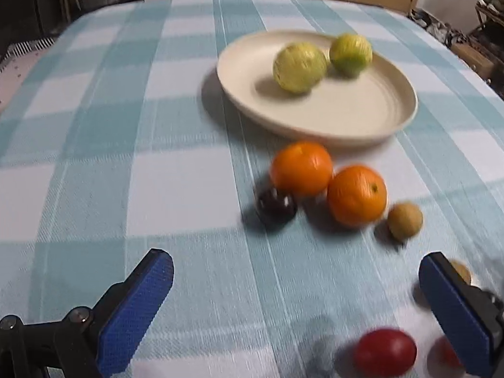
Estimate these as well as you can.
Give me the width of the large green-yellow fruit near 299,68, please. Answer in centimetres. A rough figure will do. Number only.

6

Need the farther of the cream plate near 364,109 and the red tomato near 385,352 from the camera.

cream plate

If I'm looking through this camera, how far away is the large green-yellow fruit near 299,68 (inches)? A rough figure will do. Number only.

11

